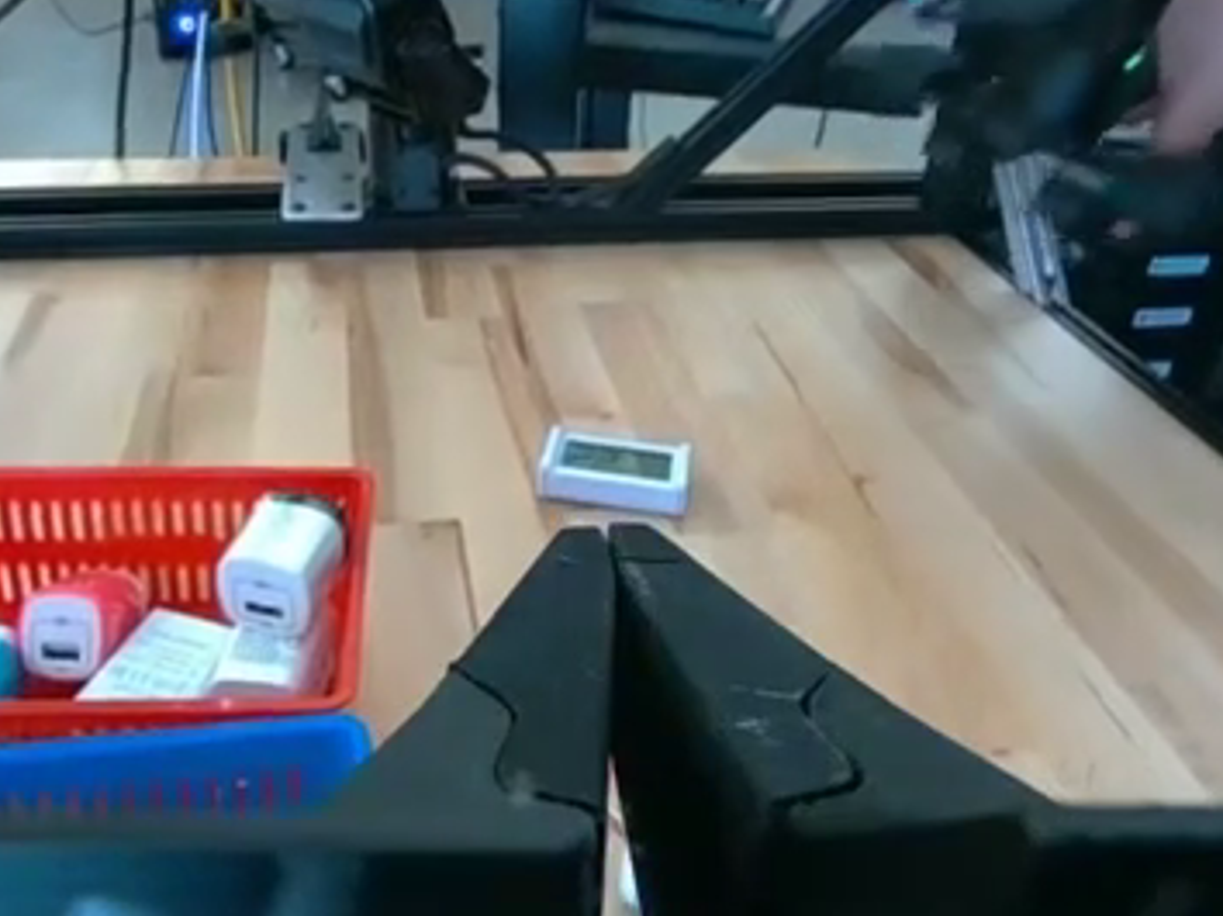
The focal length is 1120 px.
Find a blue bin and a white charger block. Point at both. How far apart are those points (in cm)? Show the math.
Blue bin: at (260, 765), depth ≈ 28.8 cm
White charger block: at (281, 554), depth ≈ 33.1 cm
Gap across the image ≈ 4.8 cm
Depth gap = 33.1 − 28.8 = 4.3 cm
Distance = √(gap across the image² + depth gap²) = √(4.8² + 4.3²) = 6.4 cm
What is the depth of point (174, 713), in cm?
29.3
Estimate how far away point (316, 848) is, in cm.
3.4
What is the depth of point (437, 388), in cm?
55.1
